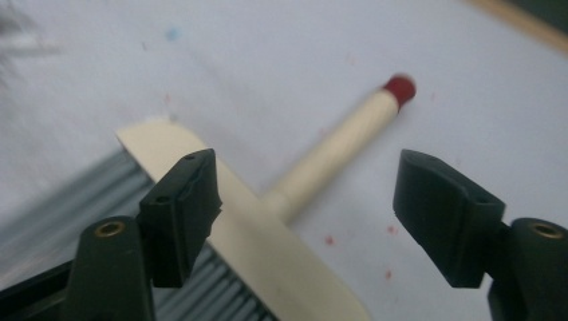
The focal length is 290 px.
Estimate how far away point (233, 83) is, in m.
0.201
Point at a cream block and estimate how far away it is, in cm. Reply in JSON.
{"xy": [255, 234], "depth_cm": 14.0}
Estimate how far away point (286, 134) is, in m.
0.188
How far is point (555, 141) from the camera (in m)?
0.236
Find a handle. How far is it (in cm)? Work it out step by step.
Pixel: (335, 154)
Edge pixels: (330, 134), (352, 157)
Span in pixels = √((352 − 330)² + (157 − 134)²) = 32 px
True span ≈ 2.1 cm
Depth = focal length × true span ÷ span in pixels = 290 × 2.1 ÷ 32 = 19.0 cm
